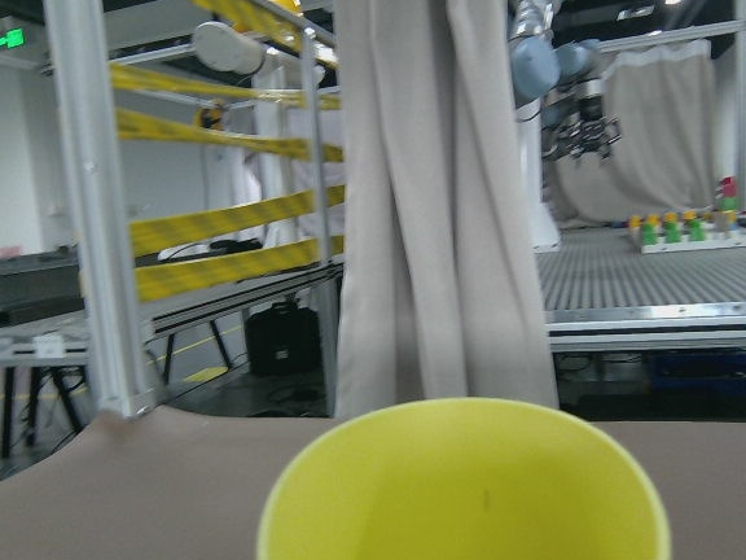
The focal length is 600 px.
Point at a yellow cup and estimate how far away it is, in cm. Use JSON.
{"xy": [470, 497], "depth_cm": 15.6}
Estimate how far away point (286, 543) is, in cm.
12.5
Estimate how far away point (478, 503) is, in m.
0.157
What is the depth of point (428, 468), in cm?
15.4
